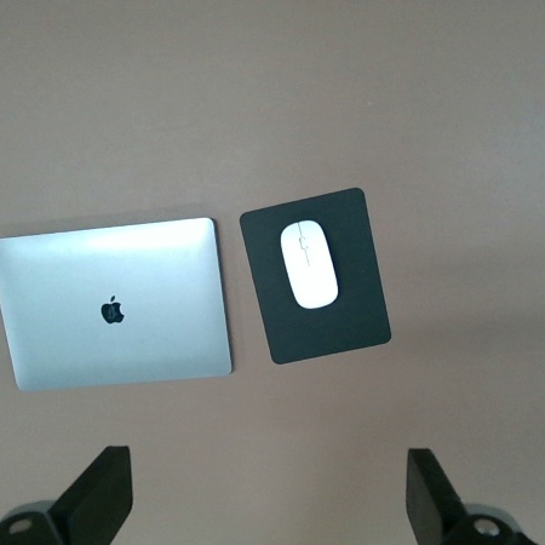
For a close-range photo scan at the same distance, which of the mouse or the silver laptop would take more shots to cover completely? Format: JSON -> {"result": "the silver laptop"}
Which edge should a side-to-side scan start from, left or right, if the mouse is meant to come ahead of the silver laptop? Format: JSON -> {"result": "right"}
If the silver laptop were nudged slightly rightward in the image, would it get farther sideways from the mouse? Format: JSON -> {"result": "no"}
